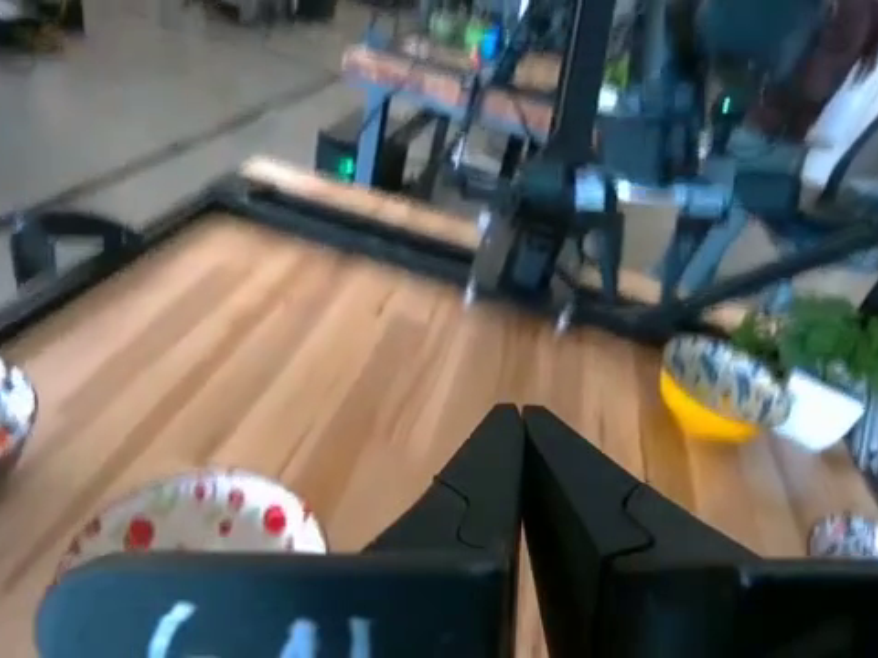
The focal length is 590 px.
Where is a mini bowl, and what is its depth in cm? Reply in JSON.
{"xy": [732, 384], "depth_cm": 58.4}
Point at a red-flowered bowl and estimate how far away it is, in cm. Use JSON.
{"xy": [207, 510], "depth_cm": 32.8}
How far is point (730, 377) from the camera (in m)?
0.586
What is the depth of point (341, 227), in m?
0.697
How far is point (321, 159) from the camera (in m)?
2.049
